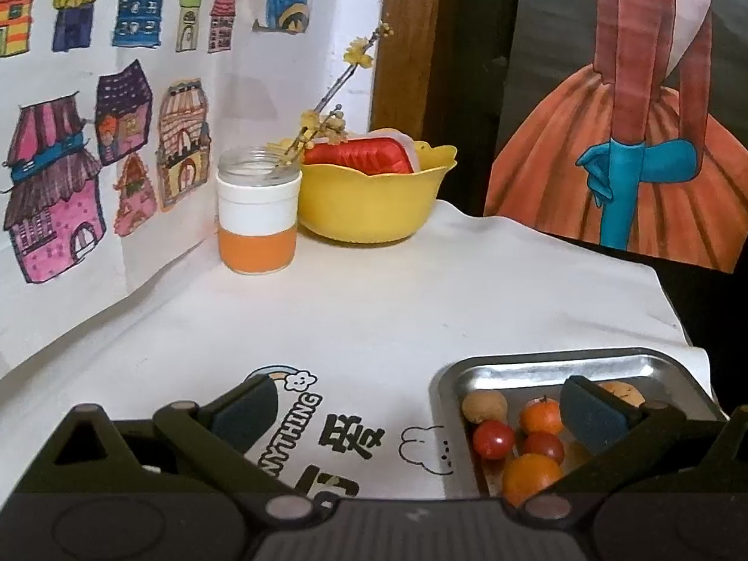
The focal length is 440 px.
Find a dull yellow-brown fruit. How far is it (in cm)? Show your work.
Location: (482, 405)
Endpoints: (461, 407), (507, 405)
Apparent size = √((507 − 461)² + (407 − 405)²) = 46 px
Real size ≈ 2.9 cm
Distance from the camera = focal length × real size / apparent size = 440 × 2.9 / 46 = 27.7 cm
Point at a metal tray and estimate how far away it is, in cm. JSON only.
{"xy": [529, 376], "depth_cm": 30.8}
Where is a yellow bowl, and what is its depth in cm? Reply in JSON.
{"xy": [343, 204], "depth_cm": 43.3}
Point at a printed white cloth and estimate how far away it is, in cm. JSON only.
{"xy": [353, 333], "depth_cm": 34.7}
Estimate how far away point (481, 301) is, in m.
0.42
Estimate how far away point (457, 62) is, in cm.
73.4
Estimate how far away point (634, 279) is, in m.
0.51
